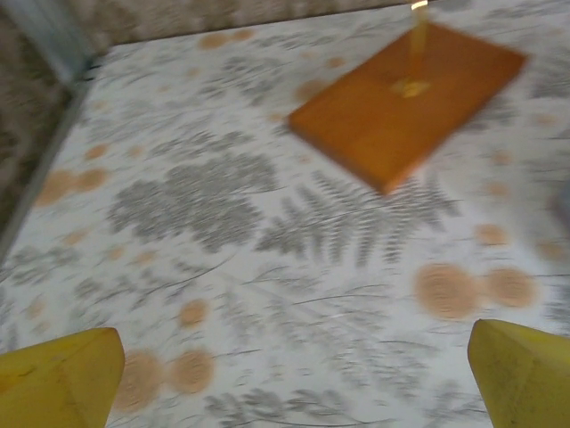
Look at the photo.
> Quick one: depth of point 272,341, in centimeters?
23.0 cm
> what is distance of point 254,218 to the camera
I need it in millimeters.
287 mm
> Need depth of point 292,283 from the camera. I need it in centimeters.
25.0 cm
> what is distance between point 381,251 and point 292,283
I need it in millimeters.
70 mm
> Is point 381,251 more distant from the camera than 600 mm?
no
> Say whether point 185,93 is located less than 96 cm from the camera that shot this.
yes
